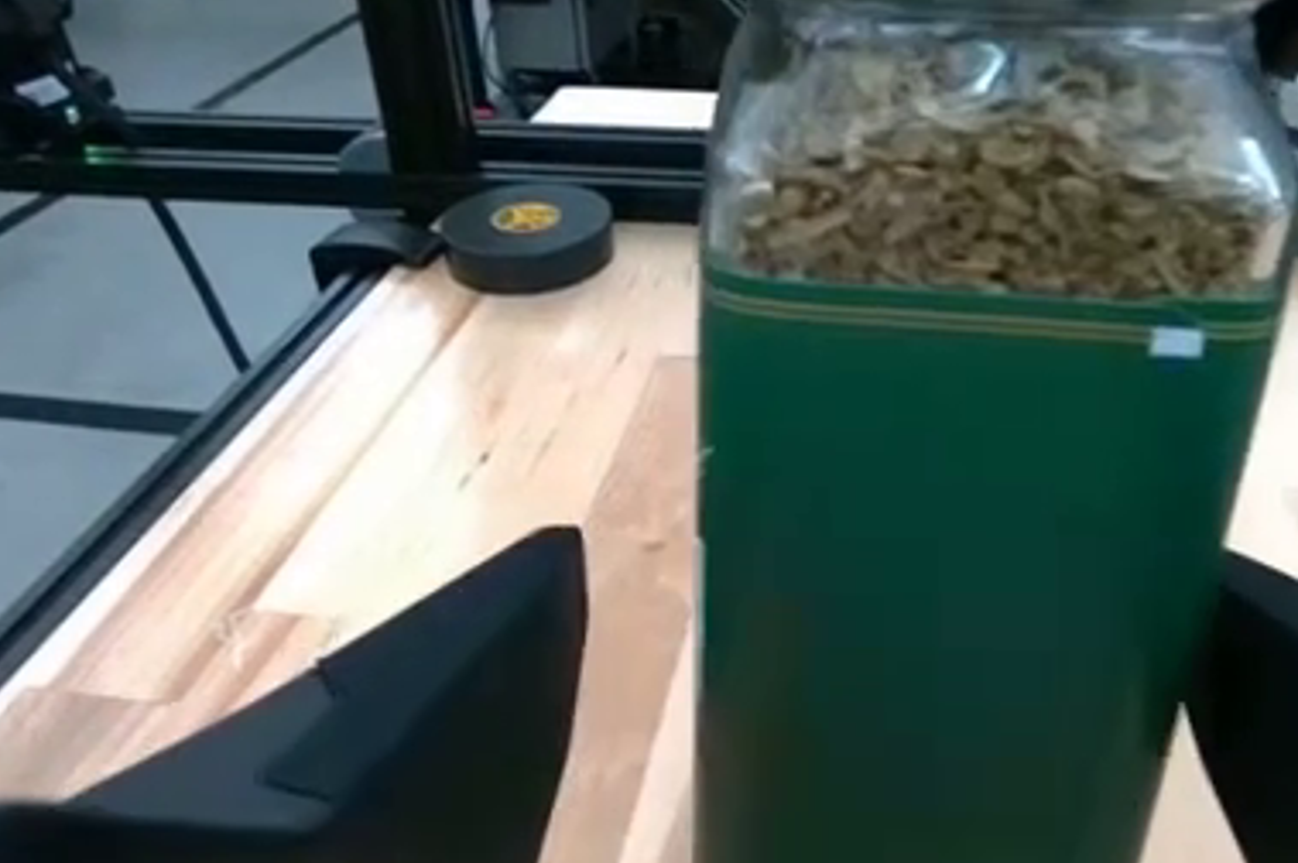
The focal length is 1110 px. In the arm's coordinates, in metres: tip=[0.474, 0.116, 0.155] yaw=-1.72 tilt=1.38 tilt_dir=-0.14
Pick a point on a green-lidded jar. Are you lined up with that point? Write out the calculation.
Green-lidded jar: pixel (1005, 210)
Going straight down, the gripper lands at: (884, 584)
Gap right in the image ≈ 0.006 m
Gap up in the image ≈ -0.012 m (measured parallel to the ground, though from here the point appears above the landing spot)
Image right, in the arm's axes = (cos(yaw), sin(yaw)) = (cos(-1.72), sin(-1.72)) = (-0.149, -0.989)
Image up, in the arm's axes = (-sin(yaw), cos(yaw)) = (0.989, -0.149)
Move = gap right × image right + gap up × image up = 0.006 × (-0.149, -0.989) + (-0.012) × (0.989, -0.149) = (-0.013, -0.004) m
New position = tip + move = (0.474, 0.116) + (-0.013, -0.004) = (0.461, 0.112) m
Length of the move = √((-0.013)² + (-0.004)²) = 0.014 m
Lined up (within 0.02 m)? 0.014 < 0.02, so yes
